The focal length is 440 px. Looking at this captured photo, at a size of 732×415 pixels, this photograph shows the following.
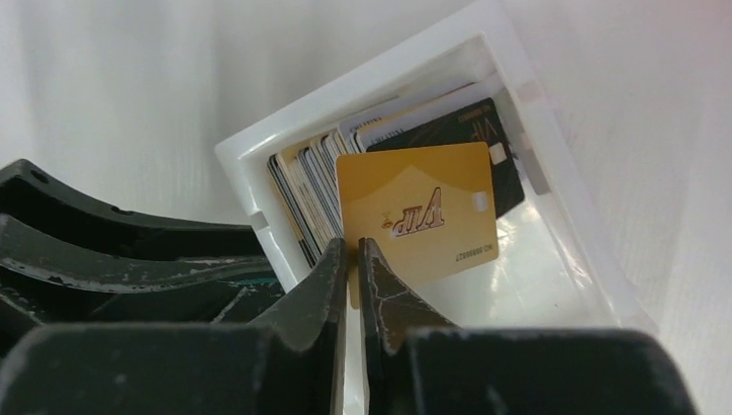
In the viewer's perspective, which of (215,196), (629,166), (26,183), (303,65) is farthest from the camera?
(215,196)

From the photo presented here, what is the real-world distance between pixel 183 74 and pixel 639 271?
27.3 cm

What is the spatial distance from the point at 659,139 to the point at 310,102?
0.552 ft

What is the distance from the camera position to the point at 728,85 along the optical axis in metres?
0.201

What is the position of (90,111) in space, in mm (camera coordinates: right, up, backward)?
(-177, 61, -273)

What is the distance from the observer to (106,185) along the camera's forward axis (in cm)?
28.1

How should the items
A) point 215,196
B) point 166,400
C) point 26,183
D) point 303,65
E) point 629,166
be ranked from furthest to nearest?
point 215,196
point 303,65
point 629,166
point 26,183
point 166,400

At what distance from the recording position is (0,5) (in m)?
0.271

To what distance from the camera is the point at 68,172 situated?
28.5cm

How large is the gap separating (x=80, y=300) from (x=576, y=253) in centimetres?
22.0

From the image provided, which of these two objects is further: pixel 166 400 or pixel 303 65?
pixel 303 65

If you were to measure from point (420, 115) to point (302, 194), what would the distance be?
5.6 centimetres

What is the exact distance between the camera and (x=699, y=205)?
0.213 m

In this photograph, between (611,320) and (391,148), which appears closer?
(391,148)

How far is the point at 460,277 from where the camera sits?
0.796 feet

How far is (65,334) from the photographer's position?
0.034 metres

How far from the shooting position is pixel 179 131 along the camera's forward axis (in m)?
0.262

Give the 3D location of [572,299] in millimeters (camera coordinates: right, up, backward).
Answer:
(109, -48, -233)

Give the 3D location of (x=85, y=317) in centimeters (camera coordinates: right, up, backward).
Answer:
(-9.0, -3.5, -13.7)

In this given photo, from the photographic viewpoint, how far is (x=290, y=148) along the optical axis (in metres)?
0.173

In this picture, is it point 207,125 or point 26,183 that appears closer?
point 26,183

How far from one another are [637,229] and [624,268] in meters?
0.021

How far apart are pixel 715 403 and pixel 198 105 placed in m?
0.324
